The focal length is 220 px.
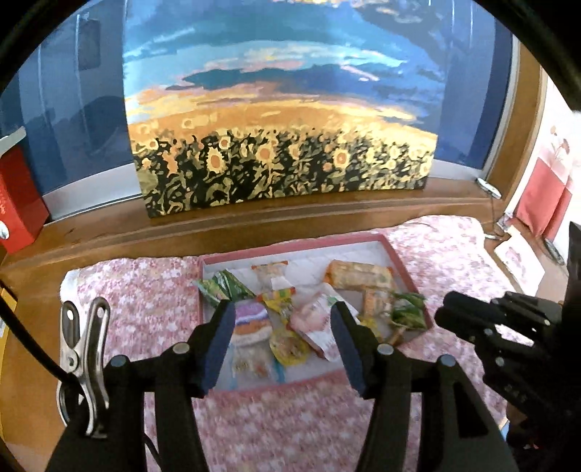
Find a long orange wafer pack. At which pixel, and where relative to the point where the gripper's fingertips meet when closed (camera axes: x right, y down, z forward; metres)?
(360,274), offset (0.108, 0.002, 0.158)

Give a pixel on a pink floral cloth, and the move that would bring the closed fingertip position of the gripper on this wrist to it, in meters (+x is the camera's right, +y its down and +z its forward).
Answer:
[145, 298], offset (-0.184, 0.035, 0.128)

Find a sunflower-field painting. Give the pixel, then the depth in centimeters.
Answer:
(283, 109), 23.1 centimeters

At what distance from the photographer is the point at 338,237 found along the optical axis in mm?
325

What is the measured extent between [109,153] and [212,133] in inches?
8.79

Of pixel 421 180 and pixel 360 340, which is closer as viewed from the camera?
pixel 360 340

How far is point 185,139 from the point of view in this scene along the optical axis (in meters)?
0.220

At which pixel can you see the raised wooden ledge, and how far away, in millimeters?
(254, 225), 289 millimeters

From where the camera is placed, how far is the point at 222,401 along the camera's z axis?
188 millimetres

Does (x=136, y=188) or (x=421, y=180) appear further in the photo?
(x=421, y=180)

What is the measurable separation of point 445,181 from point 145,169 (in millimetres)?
635

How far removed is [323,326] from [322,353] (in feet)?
0.097

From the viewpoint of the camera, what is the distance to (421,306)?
235 mm

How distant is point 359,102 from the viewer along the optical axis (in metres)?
0.244

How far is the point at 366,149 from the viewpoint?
293mm

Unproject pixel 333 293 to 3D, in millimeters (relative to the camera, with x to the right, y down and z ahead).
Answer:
(61, 54, 251)

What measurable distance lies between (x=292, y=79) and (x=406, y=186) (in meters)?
0.280

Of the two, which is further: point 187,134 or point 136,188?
point 136,188

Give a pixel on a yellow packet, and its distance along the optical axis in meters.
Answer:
(289, 347), 0.225 meters

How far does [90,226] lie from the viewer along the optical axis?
0.257 m

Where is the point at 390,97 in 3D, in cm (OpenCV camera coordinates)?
(16.3, -22.3, 24.5)

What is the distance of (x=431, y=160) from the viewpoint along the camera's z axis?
336mm

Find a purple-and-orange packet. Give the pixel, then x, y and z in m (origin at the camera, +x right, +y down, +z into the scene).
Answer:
(252, 321), at (-0.032, 0.084, 0.241)
